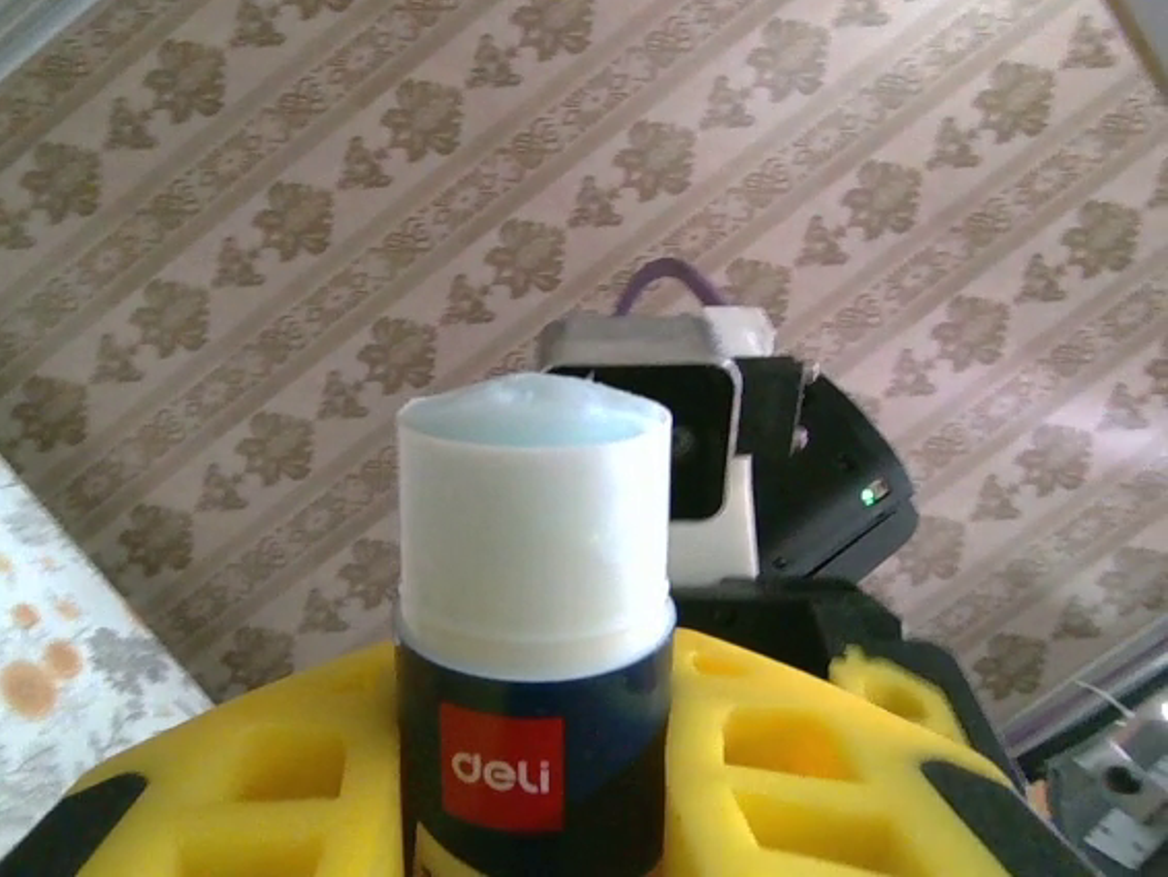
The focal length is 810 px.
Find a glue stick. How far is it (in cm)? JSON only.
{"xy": [533, 475], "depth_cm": 5.9}
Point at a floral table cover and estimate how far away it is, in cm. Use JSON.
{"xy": [1, 669], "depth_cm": 50.4}
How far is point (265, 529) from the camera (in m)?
0.70
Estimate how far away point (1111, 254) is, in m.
0.69
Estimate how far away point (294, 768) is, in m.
0.07
